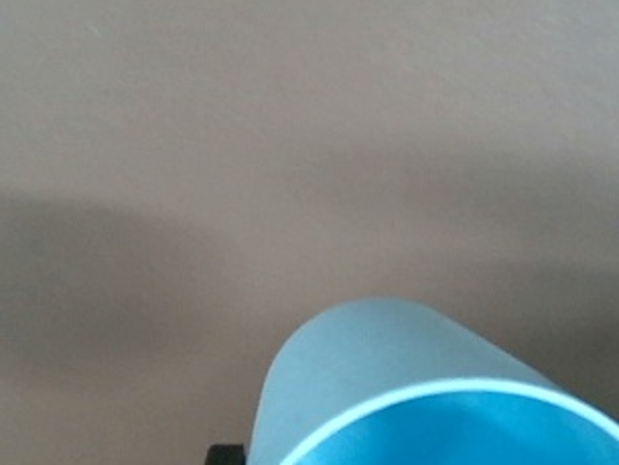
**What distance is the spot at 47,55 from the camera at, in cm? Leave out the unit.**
30.7

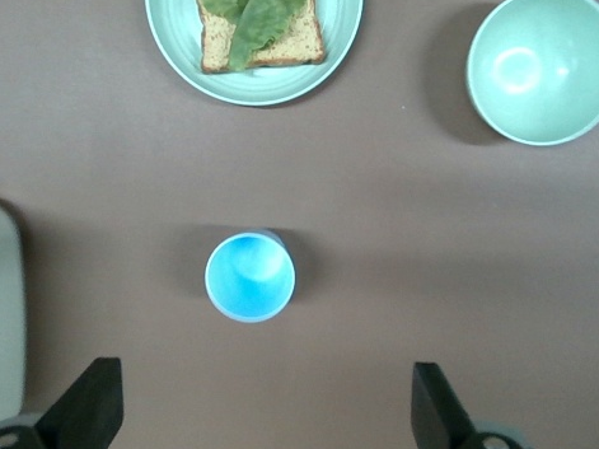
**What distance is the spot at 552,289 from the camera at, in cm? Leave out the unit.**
51.0

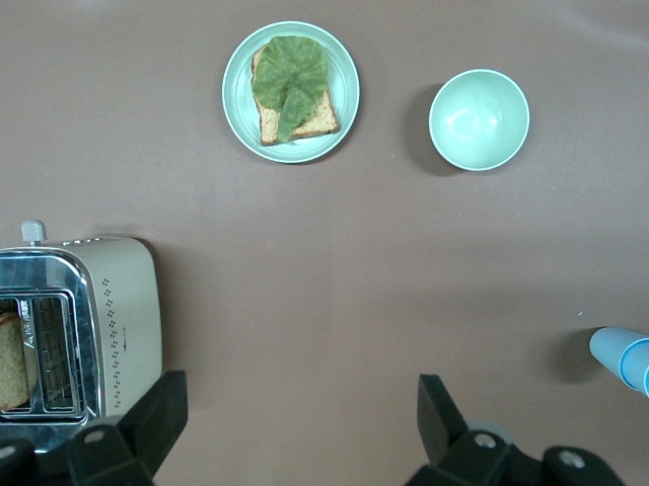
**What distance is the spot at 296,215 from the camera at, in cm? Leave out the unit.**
60.7

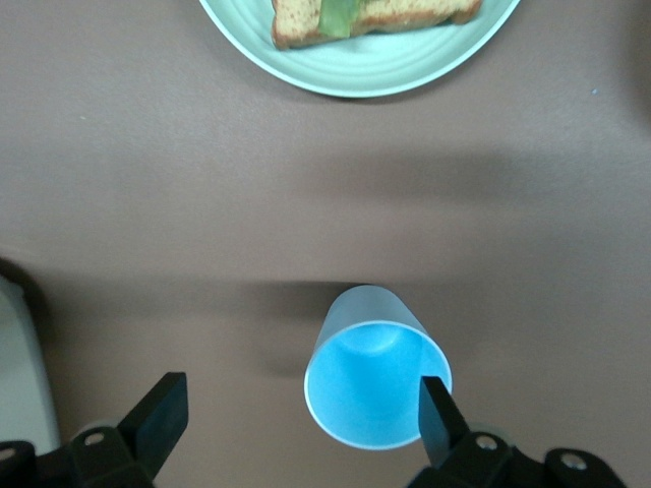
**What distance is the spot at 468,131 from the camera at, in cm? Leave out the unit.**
25.0

